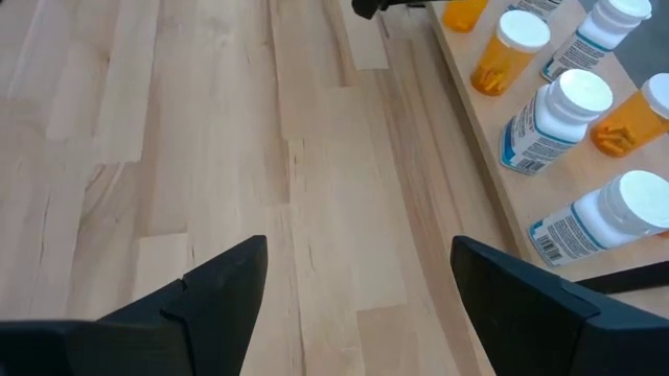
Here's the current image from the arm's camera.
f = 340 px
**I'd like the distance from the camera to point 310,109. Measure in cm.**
37.3 centimetres

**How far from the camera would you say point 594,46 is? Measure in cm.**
30.9 centimetres

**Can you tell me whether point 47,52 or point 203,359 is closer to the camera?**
Point 203,359

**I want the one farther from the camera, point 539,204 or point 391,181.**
Point 391,181

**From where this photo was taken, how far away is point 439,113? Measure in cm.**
38.7 centimetres

